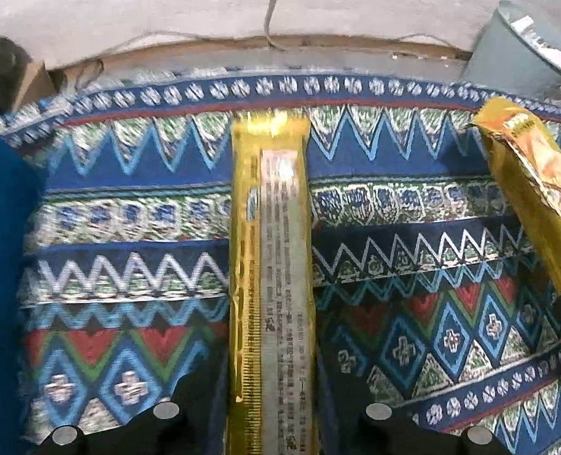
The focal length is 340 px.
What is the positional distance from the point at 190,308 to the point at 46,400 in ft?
0.299

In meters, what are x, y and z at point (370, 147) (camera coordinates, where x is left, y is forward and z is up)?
(-0.056, 0.204, 0.050)

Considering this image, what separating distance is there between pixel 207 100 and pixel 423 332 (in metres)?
0.187

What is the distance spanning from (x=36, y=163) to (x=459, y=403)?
30.5 centimetres

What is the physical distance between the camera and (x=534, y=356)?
177 mm

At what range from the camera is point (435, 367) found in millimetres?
171

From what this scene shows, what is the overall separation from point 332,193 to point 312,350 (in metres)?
0.109

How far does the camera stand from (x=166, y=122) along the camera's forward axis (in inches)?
7.42

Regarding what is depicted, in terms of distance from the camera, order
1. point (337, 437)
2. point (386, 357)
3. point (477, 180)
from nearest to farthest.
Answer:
point (337, 437) < point (386, 357) < point (477, 180)

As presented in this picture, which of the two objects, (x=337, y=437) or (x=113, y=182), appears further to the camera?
(x=113, y=182)

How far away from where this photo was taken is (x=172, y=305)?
15.8cm

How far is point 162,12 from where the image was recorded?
2.049ft

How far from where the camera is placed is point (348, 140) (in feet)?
0.666

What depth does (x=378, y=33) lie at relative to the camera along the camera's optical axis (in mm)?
749

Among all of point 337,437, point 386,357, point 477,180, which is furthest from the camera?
point 477,180

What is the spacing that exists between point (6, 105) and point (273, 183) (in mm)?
731

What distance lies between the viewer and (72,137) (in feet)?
0.573

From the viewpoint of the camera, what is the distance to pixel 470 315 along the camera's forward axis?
184mm

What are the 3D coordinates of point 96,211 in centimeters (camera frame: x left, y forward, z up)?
(9.8, 16.4, 1.0)

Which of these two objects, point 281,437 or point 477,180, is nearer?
point 281,437

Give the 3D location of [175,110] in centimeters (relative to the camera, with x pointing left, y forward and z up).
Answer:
(6.2, 19.1, 7.2)

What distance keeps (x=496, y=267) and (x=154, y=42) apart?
0.827m

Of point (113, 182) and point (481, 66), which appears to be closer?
point (113, 182)
